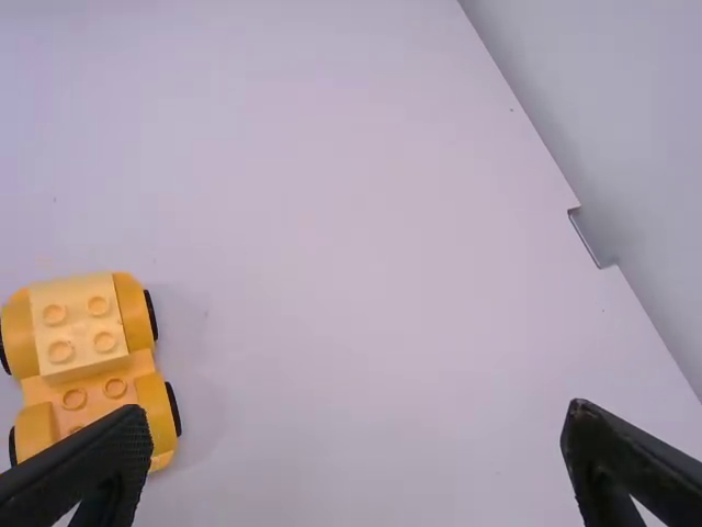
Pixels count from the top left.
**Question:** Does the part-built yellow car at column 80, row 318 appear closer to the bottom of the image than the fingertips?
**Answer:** No.

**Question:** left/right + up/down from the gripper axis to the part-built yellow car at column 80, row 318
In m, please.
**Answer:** It's 0.116 meters to the left and 0.025 meters down in the gripper's frame.

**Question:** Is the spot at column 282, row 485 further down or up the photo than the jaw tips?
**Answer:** The spot at column 282, row 485 is further down in the photo.

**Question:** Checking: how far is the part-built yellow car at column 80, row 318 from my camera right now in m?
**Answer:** Estimated at 0.180 meters.

